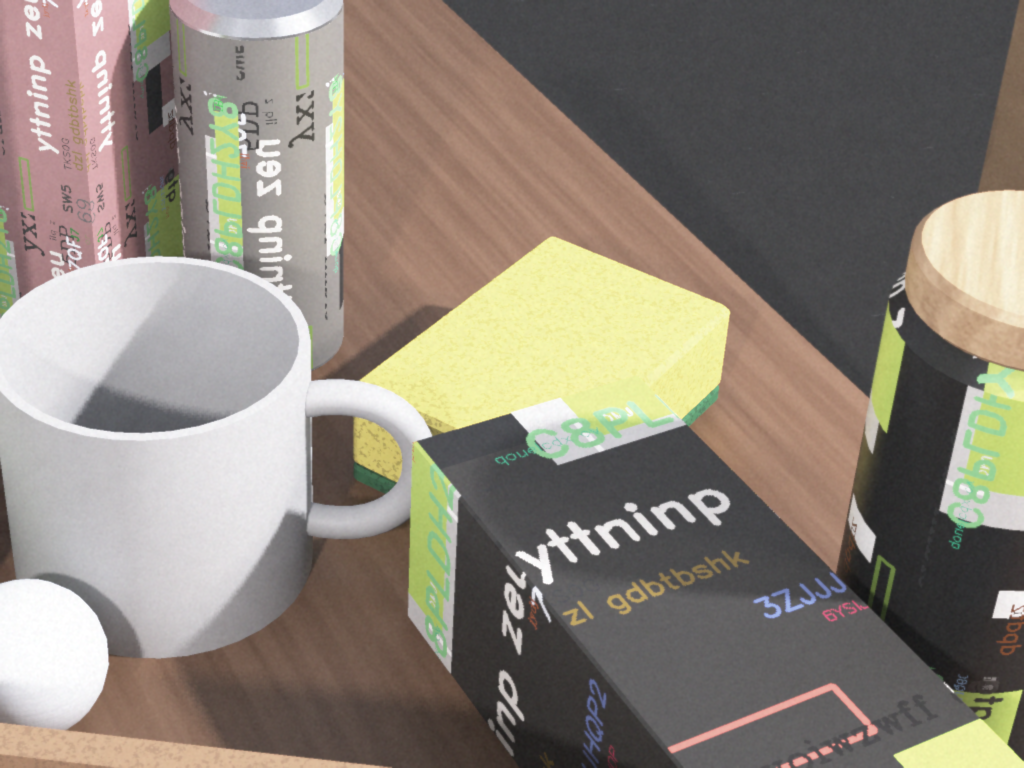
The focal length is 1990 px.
The depth at the spot at (947,568) is 50cm.
Between the mug at (183,497) and the can at (265,147), the one more in the foreground is the mug.
From the viewpoint of this photo, the ball at (48,655) is 51cm away.
The z-distance from the camera to the spot at (717,505) is 53cm.
The spot at (228,430) is at a depth of 53cm.
The depth at the spot at (325,255) is 65cm.
The estimated distance from the ball at (48,655) to the spot at (325,255) is 19cm.
